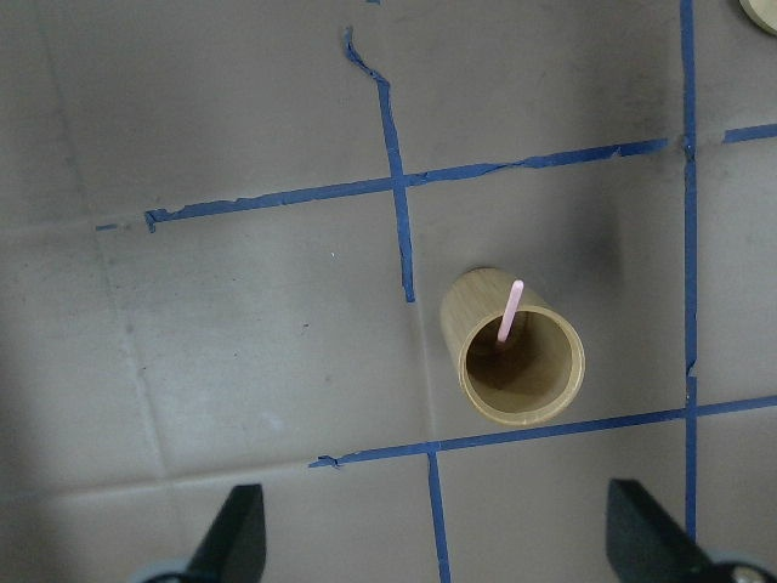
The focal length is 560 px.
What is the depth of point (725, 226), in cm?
46.6
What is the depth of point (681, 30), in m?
0.429
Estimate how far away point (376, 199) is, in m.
0.456
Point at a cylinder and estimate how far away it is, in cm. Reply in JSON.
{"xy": [519, 381], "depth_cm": 41.6}
